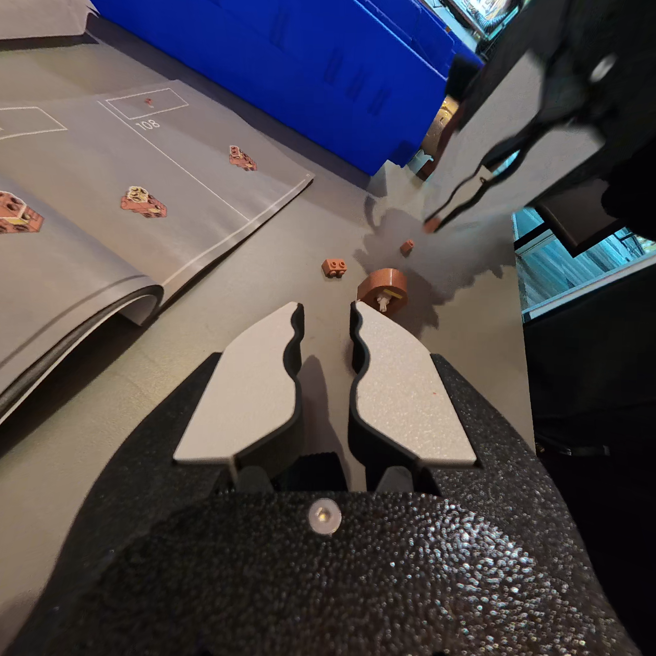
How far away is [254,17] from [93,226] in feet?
0.655

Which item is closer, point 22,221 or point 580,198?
point 22,221

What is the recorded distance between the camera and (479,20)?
351.5cm

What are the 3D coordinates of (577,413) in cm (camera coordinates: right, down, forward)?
(21.5, 7.4, 23.6)

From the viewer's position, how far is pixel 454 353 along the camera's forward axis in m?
0.245

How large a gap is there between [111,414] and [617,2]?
275mm

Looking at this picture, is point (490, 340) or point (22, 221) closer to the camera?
point (22, 221)

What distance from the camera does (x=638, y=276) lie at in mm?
273

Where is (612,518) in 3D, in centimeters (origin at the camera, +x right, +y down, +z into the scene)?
(20.4, 13.6, 19.6)

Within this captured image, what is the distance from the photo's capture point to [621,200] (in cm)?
34.1

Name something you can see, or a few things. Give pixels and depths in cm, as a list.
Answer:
- blue bin (284,70): 23.1 cm
- small two-stud brown brick (334,267): 20.6 cm
- table (248,284): 17.4 cm
- dark-clothed person (604,355): 24.0 cm
- open instruction booklet (124,184): 15.6 cm
- tiny brown brick (407,246): 27.1 cm

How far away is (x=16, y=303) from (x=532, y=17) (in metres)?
0.243

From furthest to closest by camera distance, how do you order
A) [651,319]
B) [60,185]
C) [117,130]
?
1. [651,319]
2. [117,130]
3. [60,185]

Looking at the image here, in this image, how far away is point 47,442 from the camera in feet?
0.337

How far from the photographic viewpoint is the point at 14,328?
0.085m

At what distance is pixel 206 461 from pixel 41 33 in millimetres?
282

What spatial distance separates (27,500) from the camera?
0.095 m

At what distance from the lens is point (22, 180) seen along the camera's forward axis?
129 millimetres
